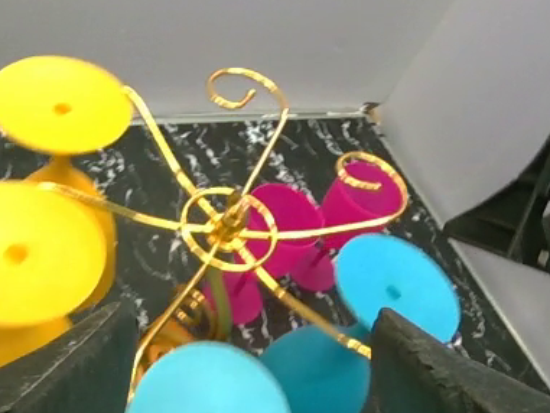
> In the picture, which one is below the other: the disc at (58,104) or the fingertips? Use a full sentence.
In the picture, the fingertips are below the disc at (58,104).
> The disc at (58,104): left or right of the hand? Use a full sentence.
To center on the disc at (58,104), the arm must translate left.
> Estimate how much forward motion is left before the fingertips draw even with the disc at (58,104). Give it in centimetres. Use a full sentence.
Ignoring sideways offset, the disc at (58,104) is ahead of the fingertips along the tool axis by 17.0 centimeters.
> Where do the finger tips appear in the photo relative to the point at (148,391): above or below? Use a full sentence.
In the photo, the finger tips are above the point at (148,391).
